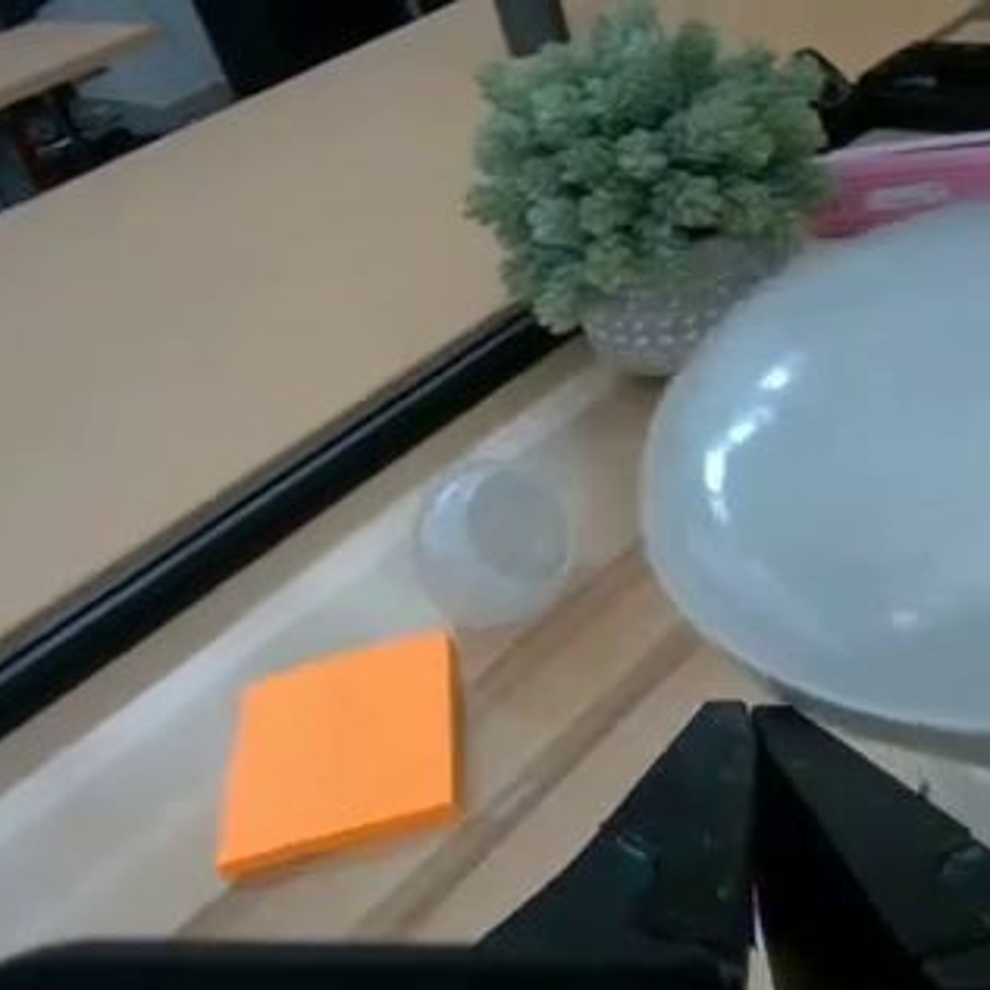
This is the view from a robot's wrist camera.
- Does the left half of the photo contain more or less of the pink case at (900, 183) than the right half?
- less
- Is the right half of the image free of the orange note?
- yes
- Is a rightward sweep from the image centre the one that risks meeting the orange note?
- no
